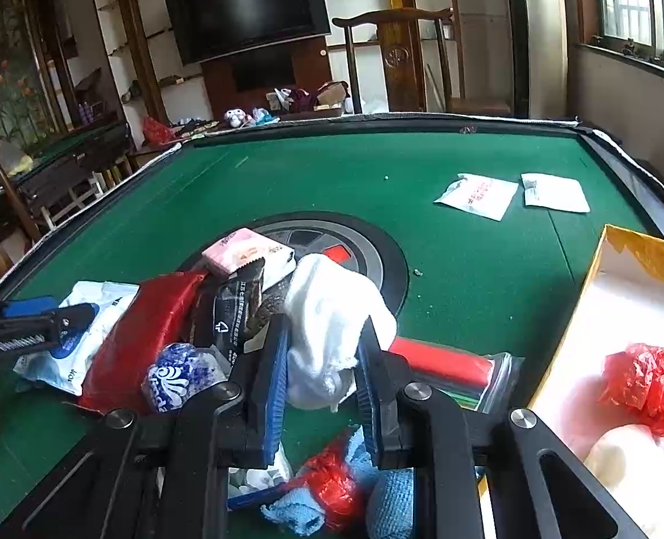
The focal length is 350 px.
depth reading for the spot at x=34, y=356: 20.9 cm.
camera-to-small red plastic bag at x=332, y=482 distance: 13.4 cm.
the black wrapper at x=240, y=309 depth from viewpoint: 23.8 cm.
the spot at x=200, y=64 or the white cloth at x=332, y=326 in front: The white cloth at x=332, y=326.
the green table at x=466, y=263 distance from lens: 28.7 cm.
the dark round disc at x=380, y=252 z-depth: 31.7 cm.
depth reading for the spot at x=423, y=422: 7.3 cm.
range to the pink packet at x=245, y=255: 29.9 cm.
